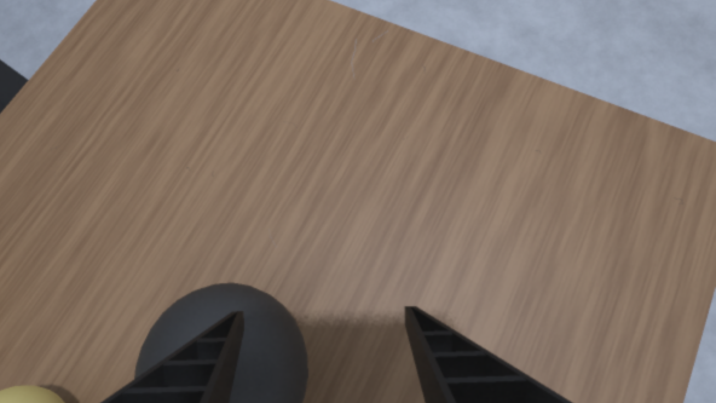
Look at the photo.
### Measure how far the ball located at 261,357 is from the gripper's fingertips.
2.6 cm

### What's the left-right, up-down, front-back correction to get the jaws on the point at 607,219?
right: 11.7 cm, up: 0.7 cm, forward: 6.0 cm

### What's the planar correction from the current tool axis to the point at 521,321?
right: 7.7 cm, down: 2.8 cm

